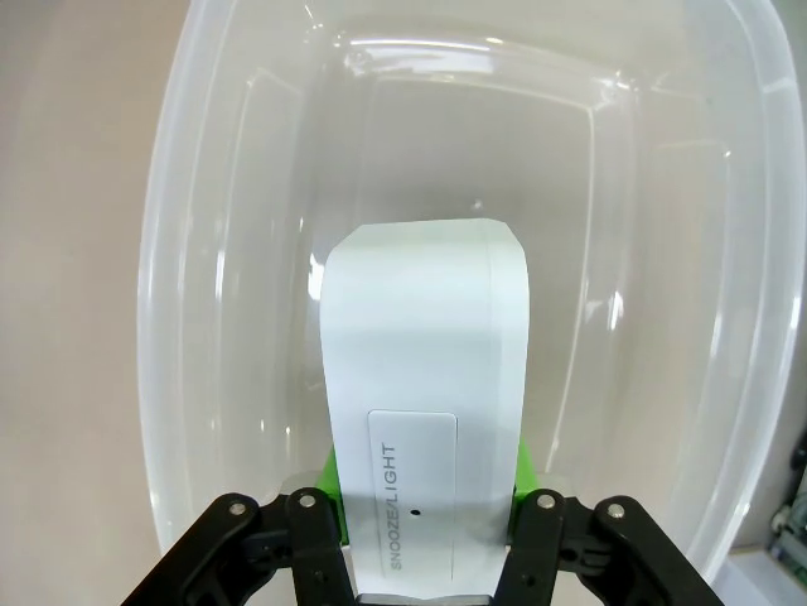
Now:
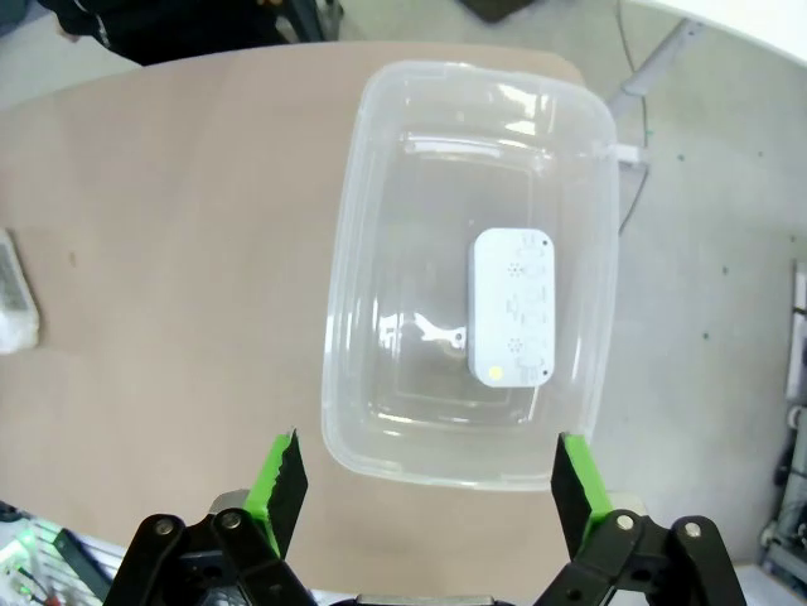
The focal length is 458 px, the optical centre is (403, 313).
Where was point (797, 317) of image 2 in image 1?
out of view
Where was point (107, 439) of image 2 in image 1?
out of view
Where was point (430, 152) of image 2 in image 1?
[396, 67]
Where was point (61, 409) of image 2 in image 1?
out of view
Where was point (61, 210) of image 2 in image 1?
out of view
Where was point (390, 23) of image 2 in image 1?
out of view
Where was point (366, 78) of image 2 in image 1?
out of view
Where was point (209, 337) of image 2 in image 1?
[58, 406]
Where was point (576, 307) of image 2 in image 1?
[661, 368]
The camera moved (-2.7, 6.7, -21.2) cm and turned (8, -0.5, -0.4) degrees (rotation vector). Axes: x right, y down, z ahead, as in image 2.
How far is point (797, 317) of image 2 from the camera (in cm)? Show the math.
Match in image 1: out of view, so can't triangulate
Estimated depth ≈ 130.0 cm
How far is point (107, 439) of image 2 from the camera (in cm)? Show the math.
Match in image 1: out of view, so can't triangulate
Estimated depth ≈ 44.2 cm
